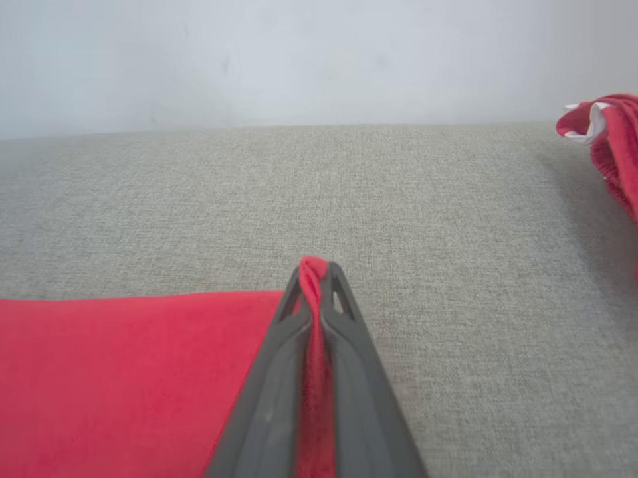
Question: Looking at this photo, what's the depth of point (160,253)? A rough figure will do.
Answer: 172 millimeters.

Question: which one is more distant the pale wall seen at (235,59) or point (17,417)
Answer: The pale wall seen at (235,59).

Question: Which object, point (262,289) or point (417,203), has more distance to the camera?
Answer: Point (417,203).

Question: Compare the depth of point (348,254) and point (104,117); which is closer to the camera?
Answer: Point (348,254).

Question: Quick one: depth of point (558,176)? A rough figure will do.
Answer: 203 millimeters.

